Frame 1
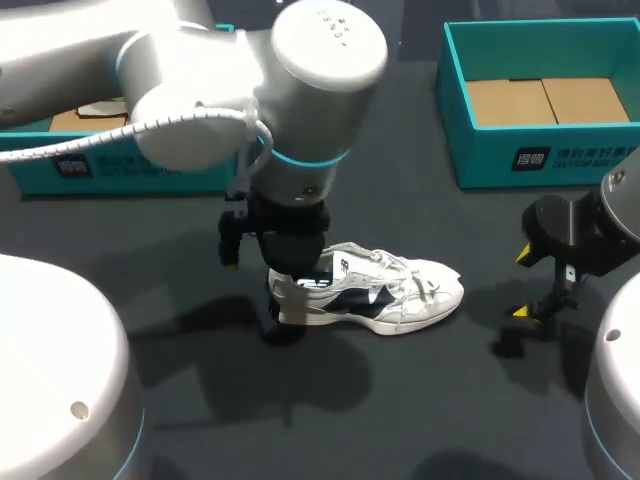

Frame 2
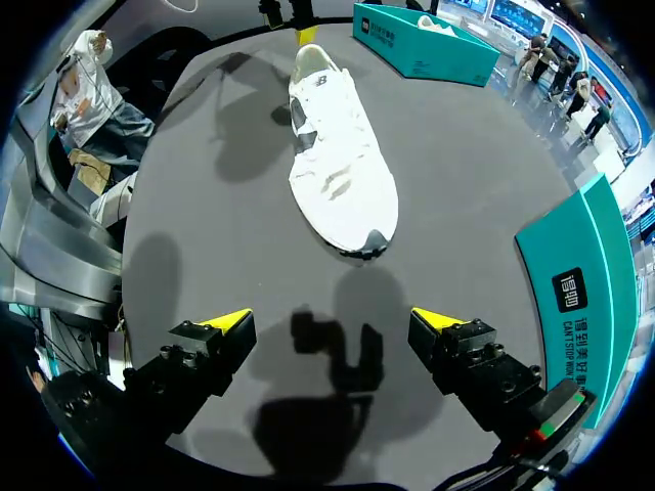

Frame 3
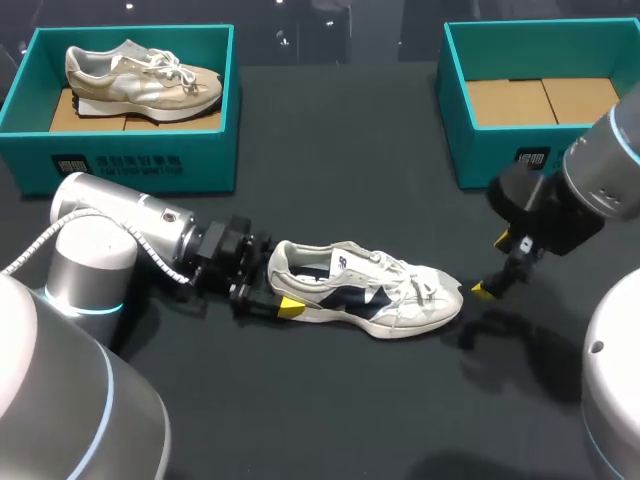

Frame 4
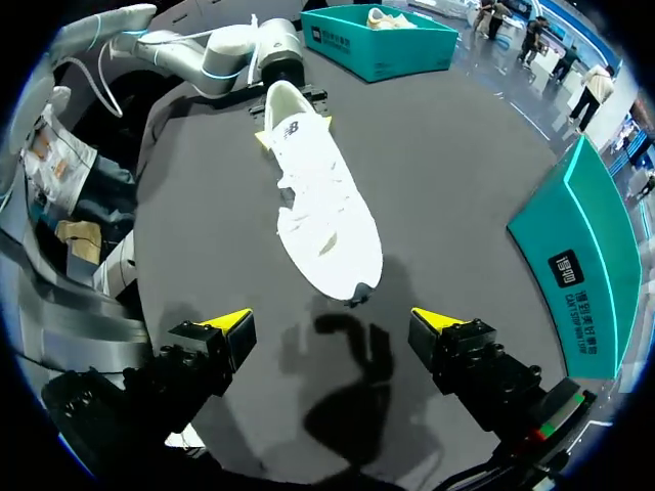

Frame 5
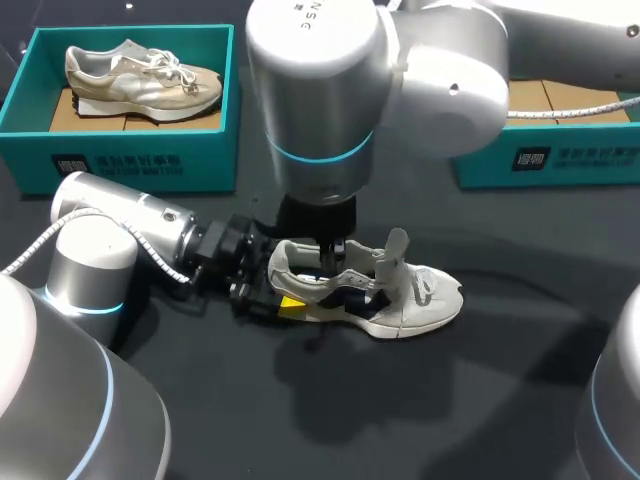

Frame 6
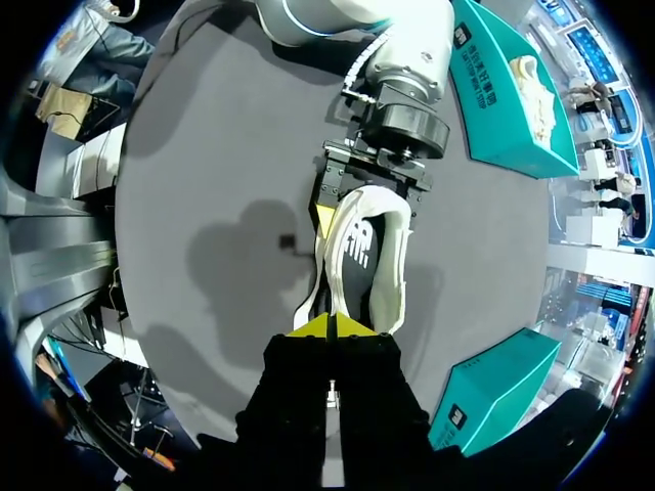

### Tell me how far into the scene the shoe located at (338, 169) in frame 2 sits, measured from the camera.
203 mm.

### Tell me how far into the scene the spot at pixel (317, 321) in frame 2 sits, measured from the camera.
212 mm.

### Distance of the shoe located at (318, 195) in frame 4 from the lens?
218 mm.

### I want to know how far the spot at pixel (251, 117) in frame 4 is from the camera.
391 mm.

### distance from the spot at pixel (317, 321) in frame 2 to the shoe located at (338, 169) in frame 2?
155 mm.

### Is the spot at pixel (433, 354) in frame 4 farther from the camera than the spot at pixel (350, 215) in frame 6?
No.

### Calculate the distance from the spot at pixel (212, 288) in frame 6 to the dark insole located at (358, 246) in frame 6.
207 mm.

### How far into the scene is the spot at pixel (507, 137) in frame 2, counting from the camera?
325 mm.

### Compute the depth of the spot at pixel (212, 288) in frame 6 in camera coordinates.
263 mm.

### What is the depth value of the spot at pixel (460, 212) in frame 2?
257 mm.

